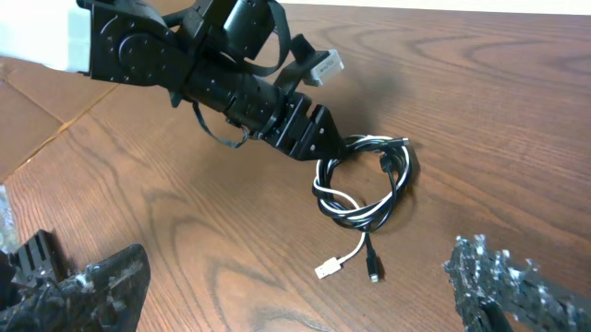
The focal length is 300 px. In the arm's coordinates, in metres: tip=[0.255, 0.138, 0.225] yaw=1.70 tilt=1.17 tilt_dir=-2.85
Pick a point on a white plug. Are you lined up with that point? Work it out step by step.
White plug: pixel (329, 267)
Going straight down, the gripper lands: below the image
Error right in the image ≈ -0.043 m
Error up in the image ≈ 0.094 m
Image right, in the arm's axes = (cos(yaw), sin(yaw)) = (cos(1.70), sin(1.70)) = (-0.129, 0.992)
Image up, in the arm's axes = (-sin(yaw), cos(yaw)) = (-0.992, -0.129)
Move = error right × image right + error up × image up = -0.043 × (-0.129, 0.992) + 0.094 × (-0.992, -0.129) = (-0.088, -0.055) m
Goal = tip + move = (0.255, 0.138) + (-0.088, -0.055) = (0.167, 0.083) m
Length of the move = √((-0.088)² + (-0.055)²) = 0.104 m
Lined up (within 0.02 m)? 0.104 ≥ 0.02, so no
